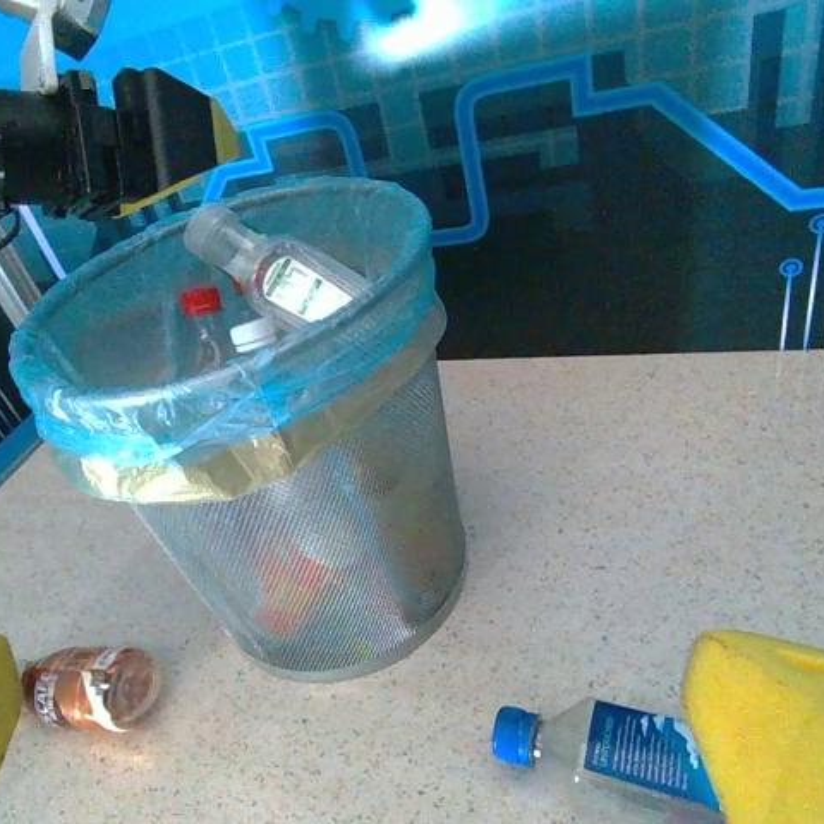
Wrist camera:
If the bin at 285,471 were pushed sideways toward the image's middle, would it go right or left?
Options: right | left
right
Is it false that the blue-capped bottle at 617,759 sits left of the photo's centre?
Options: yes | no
yes
